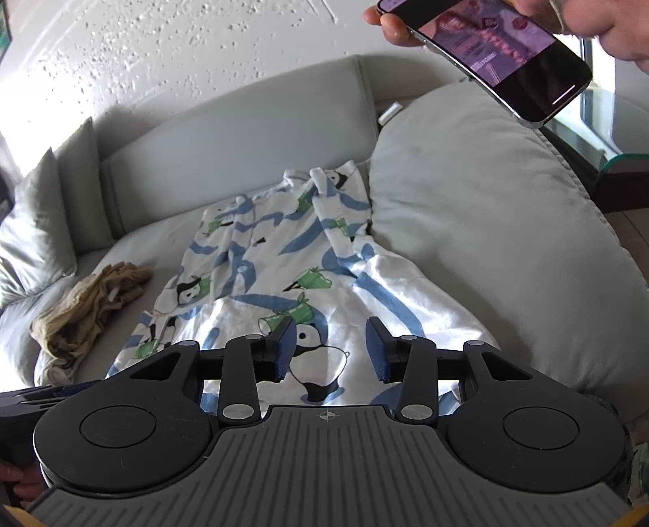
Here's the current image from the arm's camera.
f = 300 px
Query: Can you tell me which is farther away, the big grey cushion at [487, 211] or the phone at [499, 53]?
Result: the big grey cushion
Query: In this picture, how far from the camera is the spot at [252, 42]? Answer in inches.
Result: approx. 24.7 in
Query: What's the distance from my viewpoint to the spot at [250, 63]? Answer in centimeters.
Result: approx. 67.0 cm
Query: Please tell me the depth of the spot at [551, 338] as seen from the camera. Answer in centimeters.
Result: approx. 18.9 cm
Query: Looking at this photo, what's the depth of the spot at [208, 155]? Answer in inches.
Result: approx. 28.1 in
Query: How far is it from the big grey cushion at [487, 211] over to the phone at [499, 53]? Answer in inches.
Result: approx. 7.8 in
